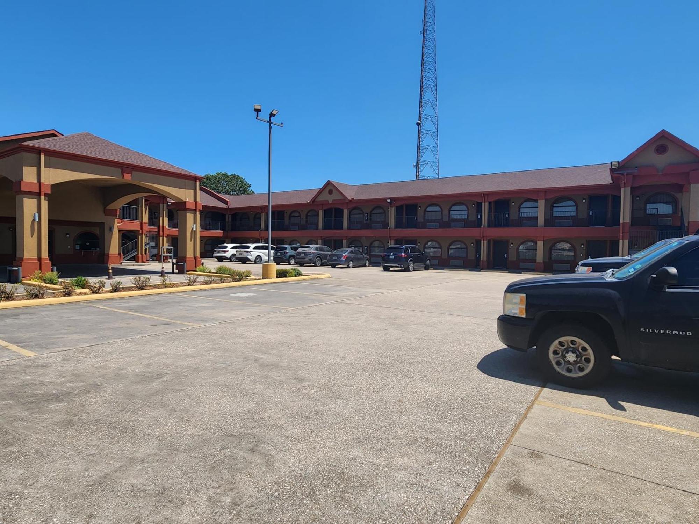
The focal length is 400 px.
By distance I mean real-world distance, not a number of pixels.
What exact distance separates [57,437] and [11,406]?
1139 millimetres

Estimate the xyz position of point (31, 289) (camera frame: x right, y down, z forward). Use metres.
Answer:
(-9.35, 0.81, 11.88)

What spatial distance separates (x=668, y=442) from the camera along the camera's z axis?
11.6 ft

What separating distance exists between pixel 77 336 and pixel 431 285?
45.1ft

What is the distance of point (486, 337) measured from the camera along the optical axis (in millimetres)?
7551

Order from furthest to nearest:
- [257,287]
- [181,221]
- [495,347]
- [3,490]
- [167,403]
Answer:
[181,221] > [257,287] > [495,347] > [167,403] > [3,490]

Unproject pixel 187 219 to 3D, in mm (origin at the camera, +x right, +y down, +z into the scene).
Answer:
(-8675, -2293, 21641)

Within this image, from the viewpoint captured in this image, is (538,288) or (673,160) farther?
(673,160)

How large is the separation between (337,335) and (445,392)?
311cm

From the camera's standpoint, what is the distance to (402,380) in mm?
5133

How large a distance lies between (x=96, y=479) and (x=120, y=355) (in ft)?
11.8

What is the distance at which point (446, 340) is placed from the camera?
729 cm

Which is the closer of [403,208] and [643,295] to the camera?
[643,295]

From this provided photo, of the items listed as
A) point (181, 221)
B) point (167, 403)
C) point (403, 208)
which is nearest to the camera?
point (167, 403)

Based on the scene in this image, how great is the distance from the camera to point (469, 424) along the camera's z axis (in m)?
3.87

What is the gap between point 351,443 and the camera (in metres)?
3.46

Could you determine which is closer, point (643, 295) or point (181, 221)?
point (643, 295)

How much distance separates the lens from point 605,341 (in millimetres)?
4855

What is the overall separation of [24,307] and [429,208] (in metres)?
31.1

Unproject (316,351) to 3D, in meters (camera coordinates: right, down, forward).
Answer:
(-0.52, 1.42, 6.43)

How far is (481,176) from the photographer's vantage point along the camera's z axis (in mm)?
35938

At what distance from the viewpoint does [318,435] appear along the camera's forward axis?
3.61 metres

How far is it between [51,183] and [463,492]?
1976 centimetres
